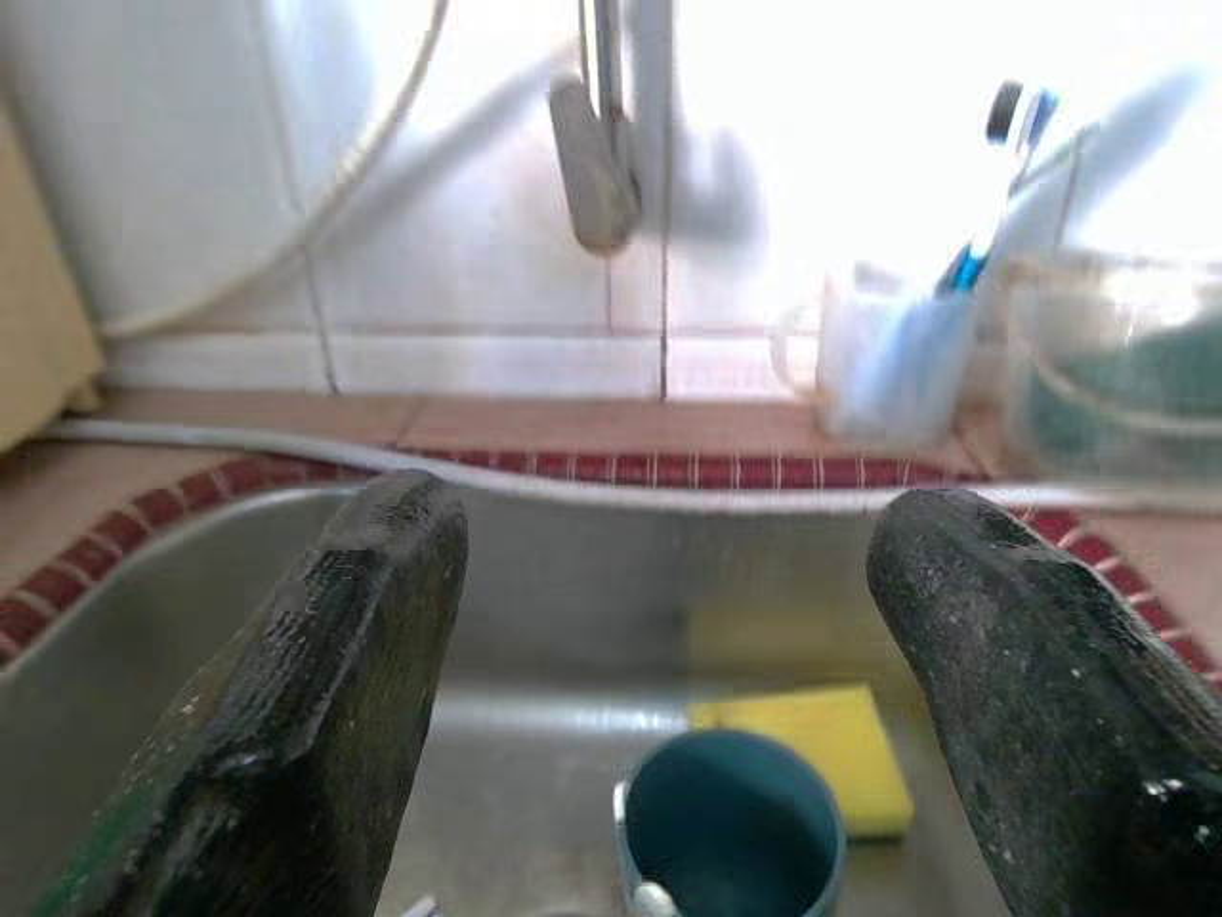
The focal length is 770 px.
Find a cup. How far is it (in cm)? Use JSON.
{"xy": [730, 830], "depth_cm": 30.6}
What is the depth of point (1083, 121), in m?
0.35
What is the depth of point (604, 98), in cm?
33.4
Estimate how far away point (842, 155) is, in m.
0.37
